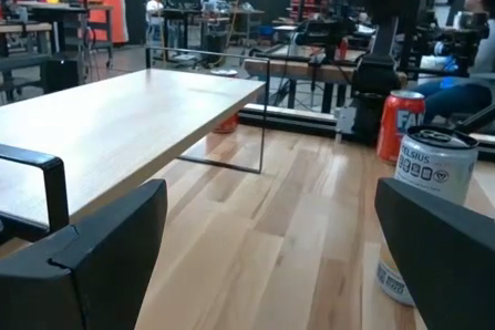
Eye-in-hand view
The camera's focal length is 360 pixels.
### Test item: indicate whether the canned beverage at pixel x=437, y=151 is located left or right of the gripper.
right

### How far does the hand need to go straight ahead to be even with the canned beverage at pixel x=437, y=151? Round it. Don't use digits.
sixteen centimetres

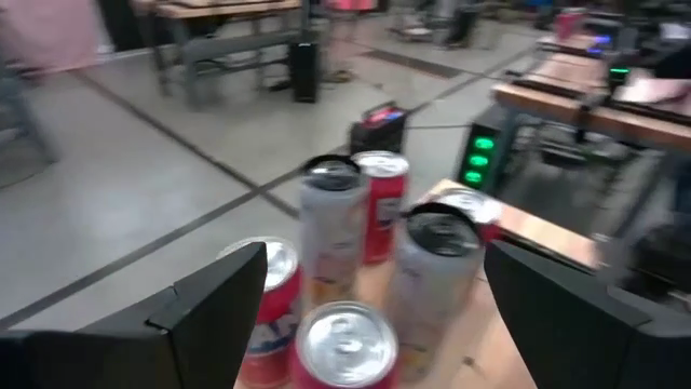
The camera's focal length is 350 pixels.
### Test item: indicate whether the red canned beverage at pixel x=384, y=166 is located left or right of the gripper.
right

### How far does the hand need to go straight ahead to be even with the red can at pixel x=265, y=373? Round it. Don't use digits.
eleven centimetres

